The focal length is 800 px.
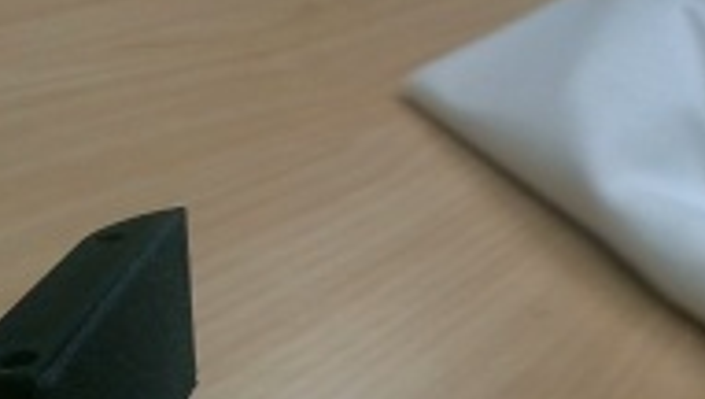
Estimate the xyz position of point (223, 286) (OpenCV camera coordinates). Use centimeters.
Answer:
(-3.3, 2.3, 21.0)

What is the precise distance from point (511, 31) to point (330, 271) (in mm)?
129

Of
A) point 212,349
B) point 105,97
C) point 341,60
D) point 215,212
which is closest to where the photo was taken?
point 212,349

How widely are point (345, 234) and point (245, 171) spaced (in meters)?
0.041

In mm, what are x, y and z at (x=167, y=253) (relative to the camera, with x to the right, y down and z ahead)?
(-21, 6, 91)

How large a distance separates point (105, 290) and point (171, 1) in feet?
0.954

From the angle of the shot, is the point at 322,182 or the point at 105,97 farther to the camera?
the point at 105,97

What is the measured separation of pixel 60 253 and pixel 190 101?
0.088m

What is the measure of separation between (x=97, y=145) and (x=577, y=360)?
15.7cm

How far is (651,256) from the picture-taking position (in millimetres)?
228

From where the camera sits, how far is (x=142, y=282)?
8.3 centimetres

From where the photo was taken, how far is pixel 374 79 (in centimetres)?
31.7

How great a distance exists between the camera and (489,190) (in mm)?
262

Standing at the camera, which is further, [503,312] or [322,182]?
[322,182]

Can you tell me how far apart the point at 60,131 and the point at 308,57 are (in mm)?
106

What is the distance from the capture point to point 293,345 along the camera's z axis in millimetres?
197

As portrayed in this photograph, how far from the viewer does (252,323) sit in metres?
0.201

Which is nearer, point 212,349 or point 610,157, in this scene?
point 212,349

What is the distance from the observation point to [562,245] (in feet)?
0.801

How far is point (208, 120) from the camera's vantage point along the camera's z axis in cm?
27.5

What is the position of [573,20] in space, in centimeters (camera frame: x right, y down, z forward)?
(8.2, -6.6, 29.2)

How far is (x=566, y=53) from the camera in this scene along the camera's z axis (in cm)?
28.2

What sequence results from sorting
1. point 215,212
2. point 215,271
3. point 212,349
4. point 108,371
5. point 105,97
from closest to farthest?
point 108,371, point 212,349, point 215,271, point 215,212, point 105,97
